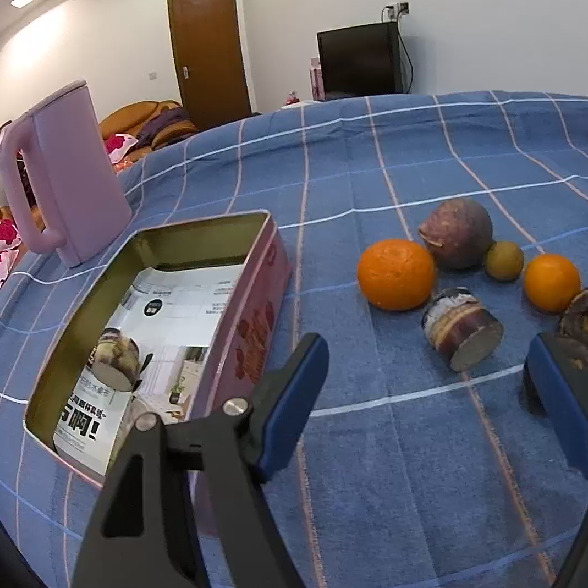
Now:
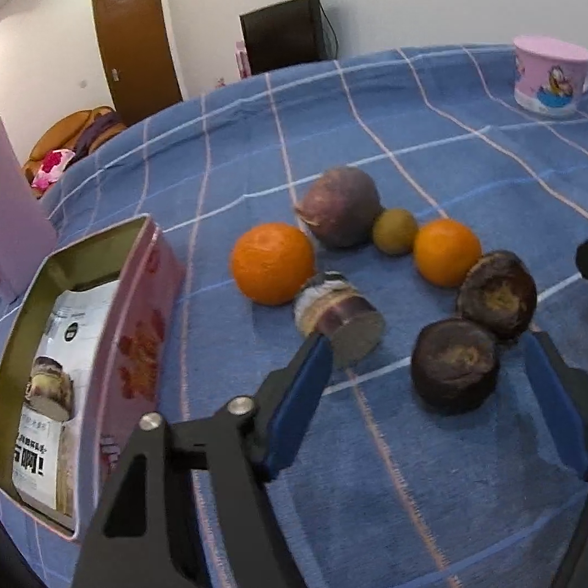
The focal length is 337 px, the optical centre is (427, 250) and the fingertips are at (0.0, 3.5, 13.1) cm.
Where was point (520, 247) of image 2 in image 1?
out of view
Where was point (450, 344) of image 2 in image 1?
[561, 355]
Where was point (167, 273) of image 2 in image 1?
[280, 268]
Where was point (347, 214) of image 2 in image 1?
[470, 240]
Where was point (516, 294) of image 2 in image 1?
out of view
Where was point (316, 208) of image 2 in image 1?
[441, 231]
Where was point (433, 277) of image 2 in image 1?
[542, 302]
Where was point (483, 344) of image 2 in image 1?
[587, 358]
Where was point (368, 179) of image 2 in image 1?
[485, 212]
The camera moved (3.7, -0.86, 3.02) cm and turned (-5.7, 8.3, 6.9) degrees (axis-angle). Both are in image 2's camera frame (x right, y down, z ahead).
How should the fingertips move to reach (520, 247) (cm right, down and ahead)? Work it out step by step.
Match in image 1: out of view, so can't triangulate
Depth ≈ 19.5 cm
Right of the camera = (x - centre x) × depth / focal length = (520 - 427) × 19.5 / 337 = 5.4 cm
Down from the camera = (y - centre y) × depth / focal length = (247 - 250) × 19.5 / 337 = -0.2 cm
Offset = (right, down, depth) - fingertips = (5.4, -0.2, 19.5) - (0.0, 3.5, 13.1) = (5.4, -3.7, 6.4) cm
Would closing now pinch that exact spot? no
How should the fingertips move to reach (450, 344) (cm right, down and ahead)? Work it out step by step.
Match in image 1: (561, 355)
Lens distortion: too large to triangulate
Depth ≈ 12.7 cm
Right of the camera ≈ 0.9 cm
Down from the camera ≈ 3.7 cm
Offset = (right, down, depth) - fingertips = (0.9, 3.7, 12.7) - (0.0, 3.5, 13.1) = (0.9, 0.2, -0.4) cm
Would closing now pinch that exact spot? yes
